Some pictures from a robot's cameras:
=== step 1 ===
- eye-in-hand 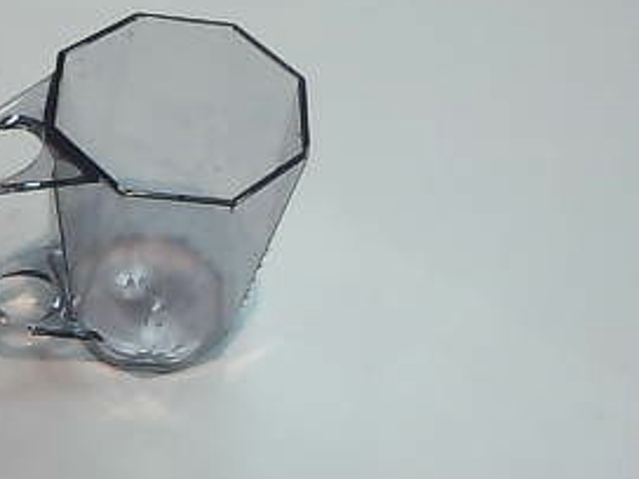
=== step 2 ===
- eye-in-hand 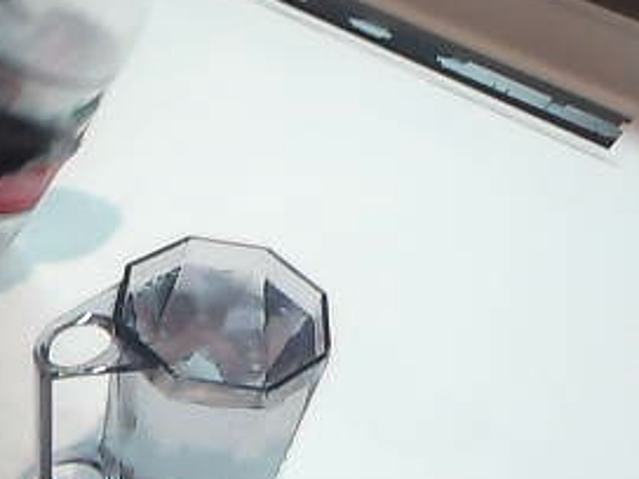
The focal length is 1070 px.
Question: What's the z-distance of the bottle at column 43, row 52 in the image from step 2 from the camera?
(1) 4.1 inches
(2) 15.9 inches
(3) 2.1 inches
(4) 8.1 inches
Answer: (2)

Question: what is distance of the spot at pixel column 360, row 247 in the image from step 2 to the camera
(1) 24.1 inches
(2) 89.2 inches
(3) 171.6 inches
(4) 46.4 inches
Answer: (1)

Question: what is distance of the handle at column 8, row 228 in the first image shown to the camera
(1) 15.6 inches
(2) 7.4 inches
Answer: (1)

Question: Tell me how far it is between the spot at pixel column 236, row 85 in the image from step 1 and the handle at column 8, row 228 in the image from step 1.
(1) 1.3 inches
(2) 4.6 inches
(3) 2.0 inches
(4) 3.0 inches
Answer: (2)

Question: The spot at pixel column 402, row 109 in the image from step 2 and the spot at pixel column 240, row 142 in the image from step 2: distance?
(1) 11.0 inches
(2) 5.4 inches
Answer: (2)

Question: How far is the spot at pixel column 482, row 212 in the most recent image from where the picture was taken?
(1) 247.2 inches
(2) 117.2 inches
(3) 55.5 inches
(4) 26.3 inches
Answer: (4)

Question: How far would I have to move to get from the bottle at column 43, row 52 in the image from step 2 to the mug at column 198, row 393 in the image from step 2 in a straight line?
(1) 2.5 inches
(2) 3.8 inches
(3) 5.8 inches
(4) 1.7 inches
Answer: (3)

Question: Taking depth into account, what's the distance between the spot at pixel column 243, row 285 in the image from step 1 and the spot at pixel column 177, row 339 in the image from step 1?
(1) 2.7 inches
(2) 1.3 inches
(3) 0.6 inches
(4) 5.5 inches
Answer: (2)

